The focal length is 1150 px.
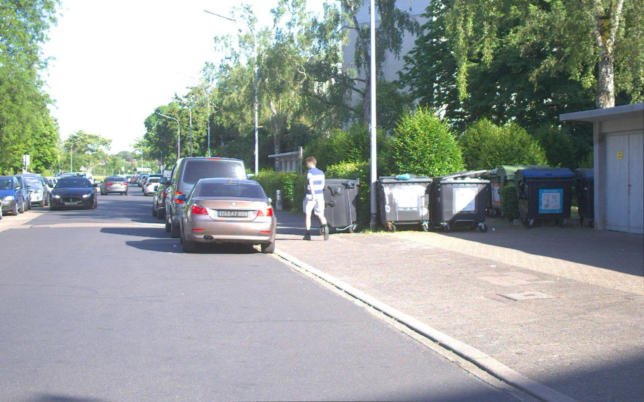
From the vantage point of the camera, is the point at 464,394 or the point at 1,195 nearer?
the point at 464,394

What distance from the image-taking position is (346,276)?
1767 cm

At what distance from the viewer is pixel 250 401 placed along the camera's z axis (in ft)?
25.8

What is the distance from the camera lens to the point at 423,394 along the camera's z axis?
831 centimetres

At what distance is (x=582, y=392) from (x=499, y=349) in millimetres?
2033

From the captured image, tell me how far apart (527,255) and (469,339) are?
9.70m

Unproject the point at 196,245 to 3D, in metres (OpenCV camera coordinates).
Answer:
(-2.40, 0.93, 22.29)

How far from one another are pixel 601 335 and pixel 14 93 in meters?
73.0

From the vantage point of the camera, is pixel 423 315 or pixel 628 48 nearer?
pixel 423 315

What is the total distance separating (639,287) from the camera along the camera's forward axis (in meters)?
14.7

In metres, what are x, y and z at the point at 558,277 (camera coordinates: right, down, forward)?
(3.34, 1.12, 16.11)

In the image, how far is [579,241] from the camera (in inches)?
954

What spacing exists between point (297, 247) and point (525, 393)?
629 inches

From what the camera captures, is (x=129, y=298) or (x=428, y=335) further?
(x=129, y=298)

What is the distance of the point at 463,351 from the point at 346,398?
253cm

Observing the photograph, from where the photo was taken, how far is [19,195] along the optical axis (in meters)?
45.1

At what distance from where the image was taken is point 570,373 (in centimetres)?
924

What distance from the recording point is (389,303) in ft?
46.5

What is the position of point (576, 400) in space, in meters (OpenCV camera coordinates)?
(1.82, 1.44, 8.16)

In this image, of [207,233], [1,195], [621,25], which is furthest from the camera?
[1,195]

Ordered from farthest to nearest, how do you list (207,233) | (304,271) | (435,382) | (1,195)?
(1,195) > (207,233) > (304,271) > (435,382)

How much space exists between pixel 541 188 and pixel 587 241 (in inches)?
162

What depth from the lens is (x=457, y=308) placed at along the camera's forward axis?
44.5 ft
